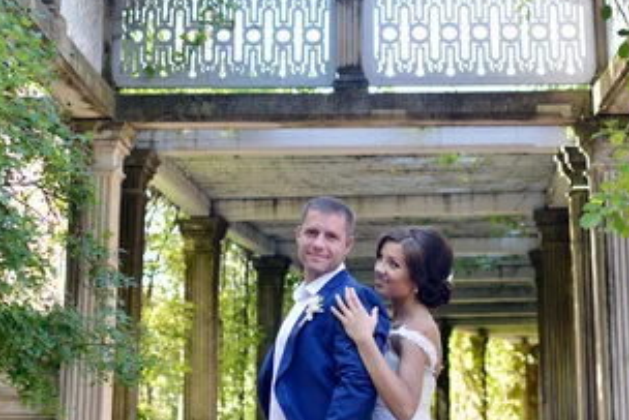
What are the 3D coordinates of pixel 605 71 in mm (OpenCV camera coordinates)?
(2355, -1122, 10238)

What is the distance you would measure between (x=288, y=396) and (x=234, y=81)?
7185 millimetres

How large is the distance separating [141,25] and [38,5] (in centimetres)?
195

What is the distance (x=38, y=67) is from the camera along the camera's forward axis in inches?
230

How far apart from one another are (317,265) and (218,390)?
14.5 m

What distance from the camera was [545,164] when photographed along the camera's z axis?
1406cm

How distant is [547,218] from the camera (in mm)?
15533

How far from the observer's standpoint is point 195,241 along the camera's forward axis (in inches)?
631

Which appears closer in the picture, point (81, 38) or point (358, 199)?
point (81, 38)

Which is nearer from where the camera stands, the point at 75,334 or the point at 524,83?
the point at 75,334

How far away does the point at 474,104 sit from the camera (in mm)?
10574

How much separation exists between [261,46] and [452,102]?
1659 mm

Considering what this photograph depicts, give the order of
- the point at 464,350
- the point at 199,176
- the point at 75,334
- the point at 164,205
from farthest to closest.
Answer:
the point at 464,350 → the point at 164,205 → the point at 199,176 → the point at 75,334

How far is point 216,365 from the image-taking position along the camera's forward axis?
53.6 feet

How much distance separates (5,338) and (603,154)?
666 cm

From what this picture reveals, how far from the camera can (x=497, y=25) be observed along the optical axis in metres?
10.5

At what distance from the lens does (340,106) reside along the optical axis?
1046 centimetres

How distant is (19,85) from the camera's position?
19.3 feet

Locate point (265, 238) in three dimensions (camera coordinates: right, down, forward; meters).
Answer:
(-0.73, 0.43, 19.09)

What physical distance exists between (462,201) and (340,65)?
5.65 metres

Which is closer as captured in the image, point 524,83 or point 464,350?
point 524,83

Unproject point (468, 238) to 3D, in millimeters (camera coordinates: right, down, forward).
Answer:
(2303, 430, 19019)

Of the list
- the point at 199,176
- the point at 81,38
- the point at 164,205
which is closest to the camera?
the point at 81,38
